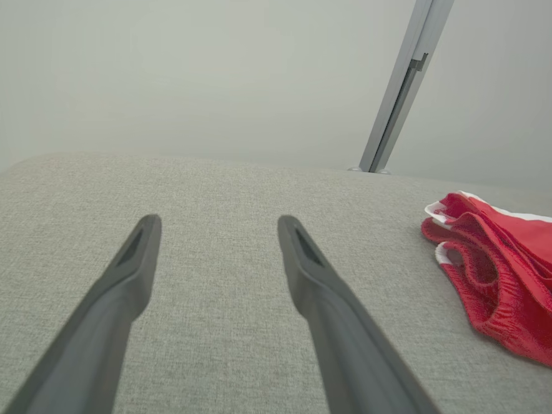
| camera range to pixel (359, 56) | 25.2 inches |
| pixel (449, 160) observed depth | 31.1 inches |
| distance pixel (189, 313) to pixel (444, 378) | 6.7 inches |
| estimated depth of pixel (444, 378) | 8.3 inches |
| further back: pixel (463, 18) or pixel (246, 313) | pixel (463, 18) |
